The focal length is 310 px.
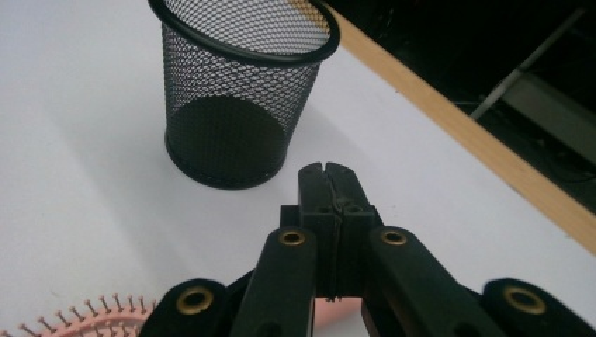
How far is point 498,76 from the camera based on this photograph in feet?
4.430

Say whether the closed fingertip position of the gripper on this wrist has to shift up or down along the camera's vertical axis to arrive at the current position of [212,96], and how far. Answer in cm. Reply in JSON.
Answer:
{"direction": "up", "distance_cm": 4.2}

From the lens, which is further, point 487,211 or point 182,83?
point 487,211

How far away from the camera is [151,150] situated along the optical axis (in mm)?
194

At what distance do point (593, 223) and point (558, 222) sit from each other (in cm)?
4.8

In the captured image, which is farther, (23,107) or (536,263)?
(536,263)

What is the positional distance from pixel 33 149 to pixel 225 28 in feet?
0.425

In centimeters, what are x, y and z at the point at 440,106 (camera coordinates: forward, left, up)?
(36.8, -17.5, 7.7)

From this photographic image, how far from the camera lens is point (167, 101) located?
6.60 inches

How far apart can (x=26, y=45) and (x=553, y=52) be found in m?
1.596

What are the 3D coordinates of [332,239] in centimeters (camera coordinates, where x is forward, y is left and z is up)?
(7.5, -0.9, -1.7)

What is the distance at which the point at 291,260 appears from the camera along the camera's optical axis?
0.201ft

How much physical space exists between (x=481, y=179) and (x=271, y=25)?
0.226 metres

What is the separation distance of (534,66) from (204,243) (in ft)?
5.173

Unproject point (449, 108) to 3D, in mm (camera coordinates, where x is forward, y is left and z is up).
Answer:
(370, -186, 74)

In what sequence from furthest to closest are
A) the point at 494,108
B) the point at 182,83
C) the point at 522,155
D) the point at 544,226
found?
the point at 494,108
the point at 522,155
the point at 544,226
the point at 182,83

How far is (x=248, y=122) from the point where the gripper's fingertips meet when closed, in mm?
61

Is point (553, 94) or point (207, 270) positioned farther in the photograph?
point (553, 94)

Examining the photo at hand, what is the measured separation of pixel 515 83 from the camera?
130.6cm

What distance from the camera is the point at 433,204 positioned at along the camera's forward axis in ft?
0.777

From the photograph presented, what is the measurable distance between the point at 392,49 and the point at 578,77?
86.0 cm

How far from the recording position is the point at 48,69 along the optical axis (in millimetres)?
210

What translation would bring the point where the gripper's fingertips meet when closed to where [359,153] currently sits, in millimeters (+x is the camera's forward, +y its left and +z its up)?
(136, -42, 21)

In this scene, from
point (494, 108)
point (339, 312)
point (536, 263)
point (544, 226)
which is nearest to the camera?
point (339, 312)

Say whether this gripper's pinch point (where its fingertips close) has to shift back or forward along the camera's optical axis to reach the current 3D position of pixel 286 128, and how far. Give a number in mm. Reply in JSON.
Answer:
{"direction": "forward", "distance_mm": 60}

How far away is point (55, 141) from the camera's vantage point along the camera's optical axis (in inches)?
7.05

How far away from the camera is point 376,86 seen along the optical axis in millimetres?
318
